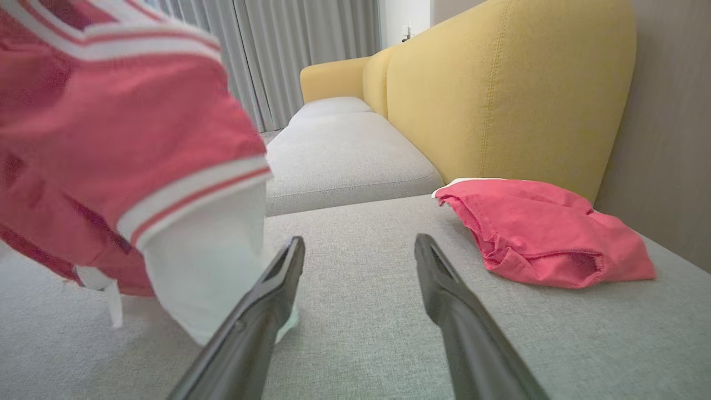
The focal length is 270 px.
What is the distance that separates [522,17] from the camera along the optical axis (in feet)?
1.475

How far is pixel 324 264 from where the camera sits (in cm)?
29.3

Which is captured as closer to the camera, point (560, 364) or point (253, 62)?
point (560, 364)

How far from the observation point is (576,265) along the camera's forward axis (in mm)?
234

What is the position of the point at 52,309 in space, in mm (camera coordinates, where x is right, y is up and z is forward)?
(-326, -93, 278)

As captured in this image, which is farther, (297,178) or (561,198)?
(297,178)

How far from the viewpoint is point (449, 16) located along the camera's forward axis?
4.345 feet

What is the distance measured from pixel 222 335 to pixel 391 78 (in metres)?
1.473

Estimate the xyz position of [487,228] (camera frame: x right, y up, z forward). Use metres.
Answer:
(0.126, -0.005, 0.262)

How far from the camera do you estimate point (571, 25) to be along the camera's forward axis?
44.3cm

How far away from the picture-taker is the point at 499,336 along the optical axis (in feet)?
0.218

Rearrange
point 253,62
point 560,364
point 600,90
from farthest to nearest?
point 253,62, point 600,90, point 560,364

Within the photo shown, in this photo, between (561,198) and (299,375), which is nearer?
(299,375)

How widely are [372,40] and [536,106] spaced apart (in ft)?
10.909

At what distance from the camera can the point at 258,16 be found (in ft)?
9.851

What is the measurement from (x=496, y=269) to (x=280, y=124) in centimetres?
368.2

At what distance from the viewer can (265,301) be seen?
8.1cm

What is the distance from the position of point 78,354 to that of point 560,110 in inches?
29.56

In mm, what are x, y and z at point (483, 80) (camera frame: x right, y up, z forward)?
(239, 267, 507)

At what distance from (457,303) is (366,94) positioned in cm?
241.6

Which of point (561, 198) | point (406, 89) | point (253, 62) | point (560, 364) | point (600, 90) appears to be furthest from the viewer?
point (253, 62)

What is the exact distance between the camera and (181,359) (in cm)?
20.9

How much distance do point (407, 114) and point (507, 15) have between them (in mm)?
591
